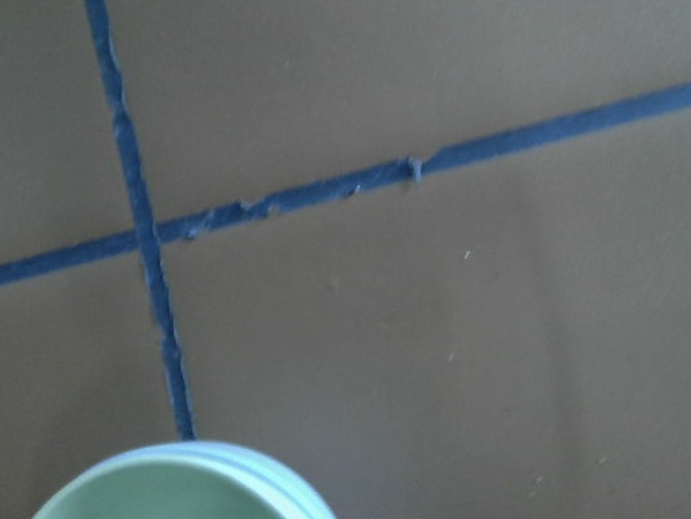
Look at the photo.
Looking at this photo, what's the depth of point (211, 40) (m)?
About 0.268 m from the camera.

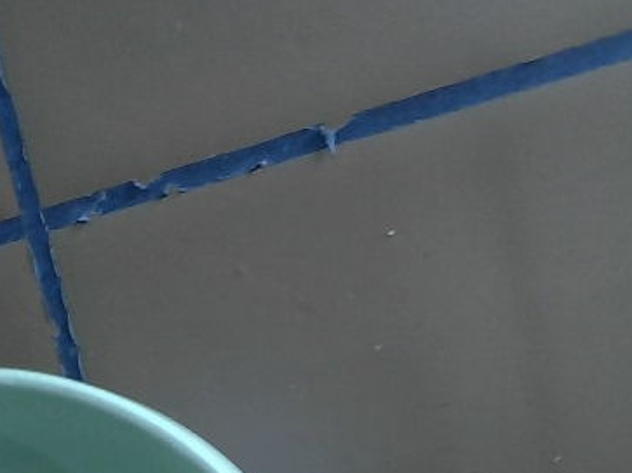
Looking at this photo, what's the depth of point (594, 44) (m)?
About 0.294 m from the camera.

